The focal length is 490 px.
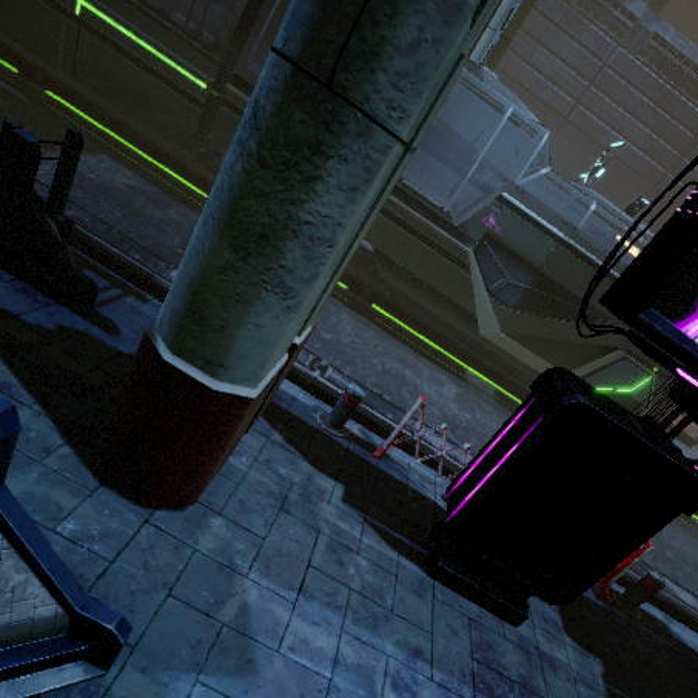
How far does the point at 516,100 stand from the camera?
39.8 ft

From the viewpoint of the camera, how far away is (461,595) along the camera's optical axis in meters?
4.57

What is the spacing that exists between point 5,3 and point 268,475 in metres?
13.9

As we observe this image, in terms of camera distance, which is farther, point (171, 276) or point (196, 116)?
point (196, 116)

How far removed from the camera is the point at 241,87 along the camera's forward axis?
39.6ft

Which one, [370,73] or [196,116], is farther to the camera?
[196,116]

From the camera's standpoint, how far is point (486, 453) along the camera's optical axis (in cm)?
459

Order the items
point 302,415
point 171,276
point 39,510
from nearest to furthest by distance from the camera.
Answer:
1. point 39,510
2. point 302,415
3. point 171,276

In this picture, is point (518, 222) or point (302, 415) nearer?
point (302, 415)

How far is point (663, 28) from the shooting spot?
2515 centimetres

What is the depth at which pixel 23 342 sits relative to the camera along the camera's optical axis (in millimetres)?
4423

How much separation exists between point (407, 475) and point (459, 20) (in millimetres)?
4630

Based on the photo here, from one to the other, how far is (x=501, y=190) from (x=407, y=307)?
3.87m

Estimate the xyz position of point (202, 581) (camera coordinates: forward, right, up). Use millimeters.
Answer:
(3332, -1021, -1635)

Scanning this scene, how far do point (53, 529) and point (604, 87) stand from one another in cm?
3031

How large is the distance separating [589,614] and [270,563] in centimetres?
416

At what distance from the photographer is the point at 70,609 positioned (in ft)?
7.96

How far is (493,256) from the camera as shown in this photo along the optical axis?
12265mm

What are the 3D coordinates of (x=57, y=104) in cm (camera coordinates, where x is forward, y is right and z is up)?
(1376, -741, 615)

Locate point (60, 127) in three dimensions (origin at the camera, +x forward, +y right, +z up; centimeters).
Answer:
(1298, -696, 527)

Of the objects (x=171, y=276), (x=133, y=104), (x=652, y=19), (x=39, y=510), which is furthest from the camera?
(x=652, y=19)

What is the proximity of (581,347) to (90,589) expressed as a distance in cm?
1247

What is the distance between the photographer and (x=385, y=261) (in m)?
13.0
